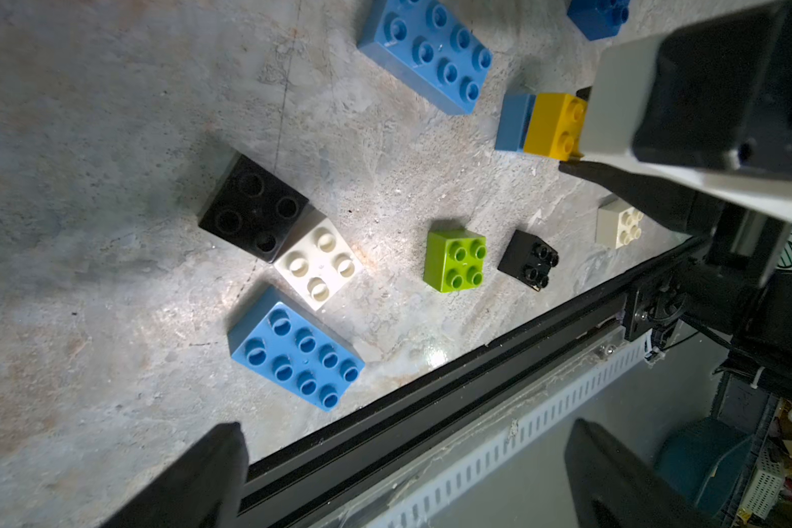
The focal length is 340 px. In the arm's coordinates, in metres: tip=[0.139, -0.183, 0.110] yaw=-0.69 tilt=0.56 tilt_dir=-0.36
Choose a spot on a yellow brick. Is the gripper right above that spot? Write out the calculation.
Yellow brick: at (550, 139)
Where the gripper would land: (316, 311)
Gap right in the picture ≈ 0.135 m
Gap up in the picture ≈ 0.072 m
Picture right, in the arm's axes = (cos(yaw), sin(yaw)) = (cos(-0.69), sin(-0.69)) = (0.771, -0.637)
Picture up, in the arm's axes = (-sin(yaw), cos(yaw)) = (0.637, 0.771)
Move = gap right · picture right + gap up · picture up = 0.135 · (0.771, -0.637) + 0.072 · (0.637, 0.771) = (0.150, -0.030) m
New position = tip + move = (0.139, -0.183) + (0.150, -0.030) = (0.289, -0.213) m
Distance to move = √(0.150² + (-0.030)²) = 0.153 m
Lined up (within 0.02 m)? 0.153 ≥ 0.02, so no
